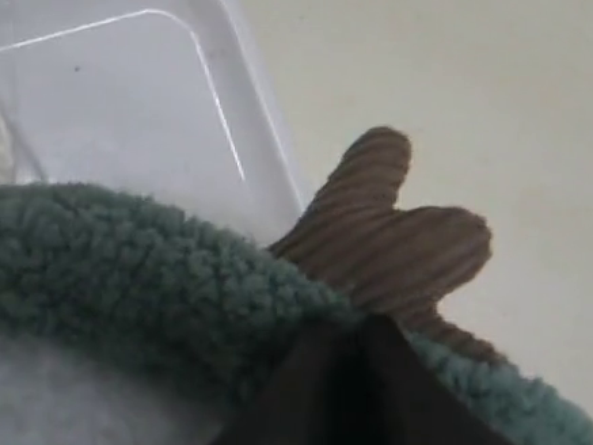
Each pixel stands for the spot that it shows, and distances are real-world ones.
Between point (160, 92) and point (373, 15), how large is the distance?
8.9 centimetres

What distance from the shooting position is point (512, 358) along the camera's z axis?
29.4 centimetres

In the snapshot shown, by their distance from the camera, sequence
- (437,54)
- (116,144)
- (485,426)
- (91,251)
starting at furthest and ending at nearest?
(437,54) → (116,144) → (91,251) → (485,426)

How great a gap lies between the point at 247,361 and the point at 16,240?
0.05 m

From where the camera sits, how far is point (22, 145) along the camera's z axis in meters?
0.22

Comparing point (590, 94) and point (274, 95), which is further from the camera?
point (590, 94)

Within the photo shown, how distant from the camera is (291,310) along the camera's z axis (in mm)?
123

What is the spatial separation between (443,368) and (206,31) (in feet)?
0.53

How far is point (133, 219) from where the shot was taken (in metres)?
0.13

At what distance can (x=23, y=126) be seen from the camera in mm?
224

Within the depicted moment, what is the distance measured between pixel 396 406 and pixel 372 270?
0.05 metres

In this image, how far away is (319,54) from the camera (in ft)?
0.83

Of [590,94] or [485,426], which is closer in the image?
[485,426]

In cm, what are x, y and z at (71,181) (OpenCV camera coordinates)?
(-7.6, -1.4, 23.1)

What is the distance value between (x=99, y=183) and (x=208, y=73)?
5.4 centimetres

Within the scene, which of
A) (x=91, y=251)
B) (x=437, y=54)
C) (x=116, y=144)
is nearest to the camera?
(x=91, y=251)

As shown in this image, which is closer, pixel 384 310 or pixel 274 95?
pixel 384 310

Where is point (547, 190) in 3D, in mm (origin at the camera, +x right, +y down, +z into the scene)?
(113, -14, 299)

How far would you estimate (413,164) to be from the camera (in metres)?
0.27

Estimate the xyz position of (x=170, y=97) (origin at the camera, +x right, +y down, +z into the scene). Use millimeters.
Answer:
(-44, -44, 237)

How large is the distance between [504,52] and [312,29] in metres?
0.09

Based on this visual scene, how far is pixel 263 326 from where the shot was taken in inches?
4.85

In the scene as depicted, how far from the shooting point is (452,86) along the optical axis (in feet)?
0.91
